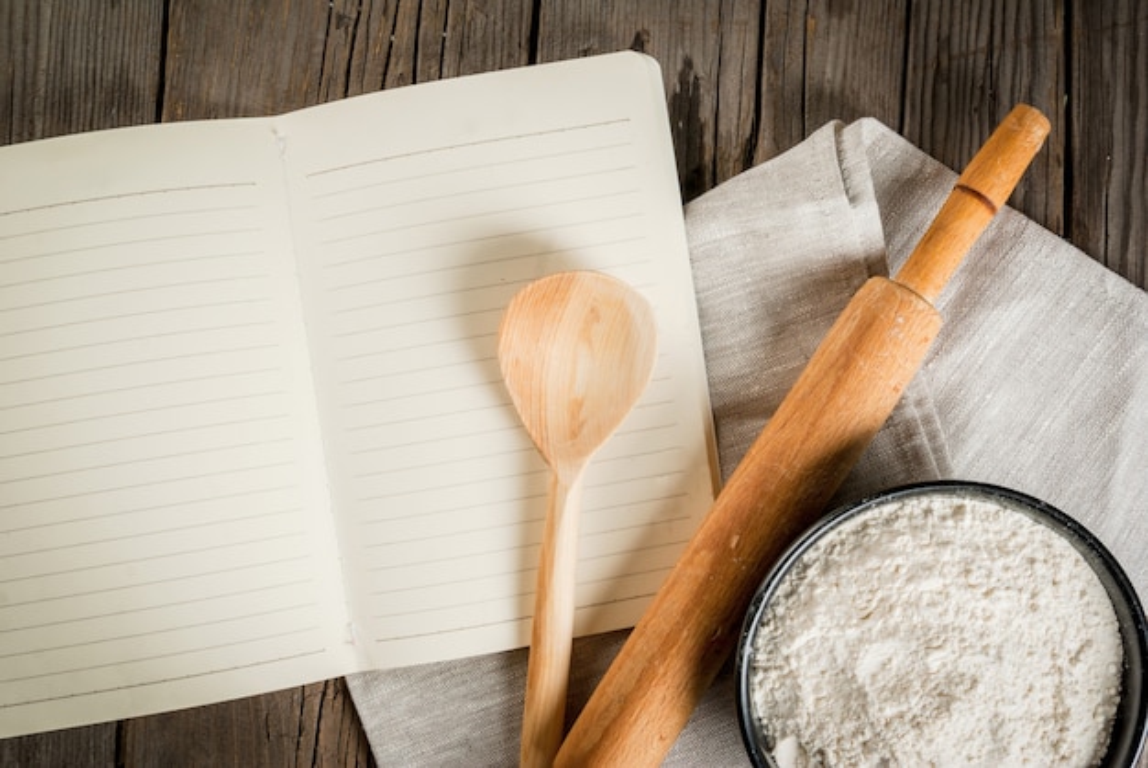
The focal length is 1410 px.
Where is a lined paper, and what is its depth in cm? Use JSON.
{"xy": [441, 367], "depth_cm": 51.5}
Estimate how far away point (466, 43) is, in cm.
53.9
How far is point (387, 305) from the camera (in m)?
0.516
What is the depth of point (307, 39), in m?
0.541
